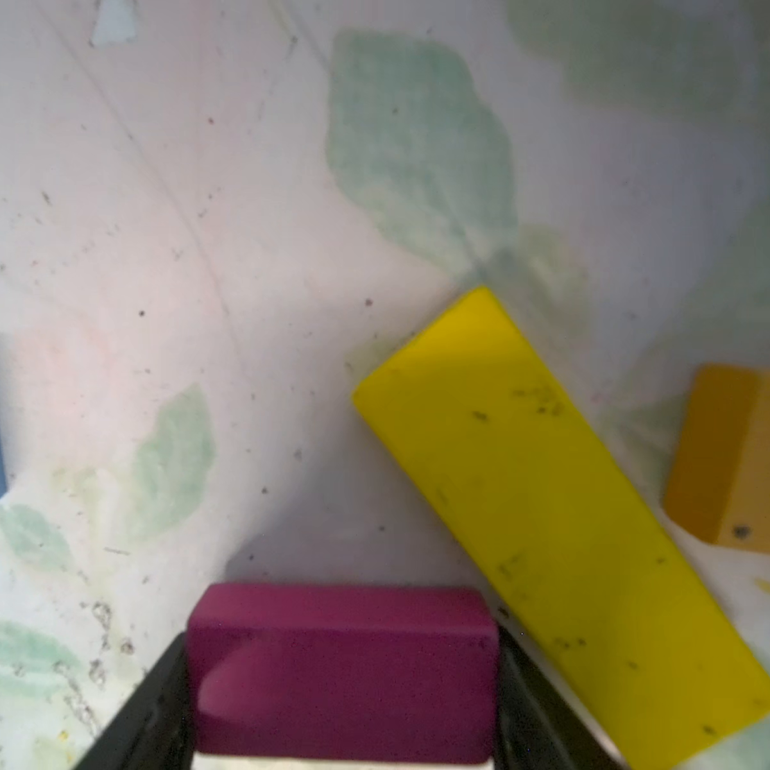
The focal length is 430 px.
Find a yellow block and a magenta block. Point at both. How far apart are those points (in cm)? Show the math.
Yellow block: at (479, 423), depth ≈ 8.1 cm
Magenta block: at (329, 672), depth ≈ 7.9 cm
Gap in the image plane ≈ 5.1 cm
Depth gap = 8.1 − 7.9 = 0.2 cm
Distance = √(gap in the image plane² + depth gap²) = √(5.1² + 0.2²) = 5.1 cm
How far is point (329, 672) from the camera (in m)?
0.08
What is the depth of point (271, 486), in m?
0.10
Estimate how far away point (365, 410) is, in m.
0.08
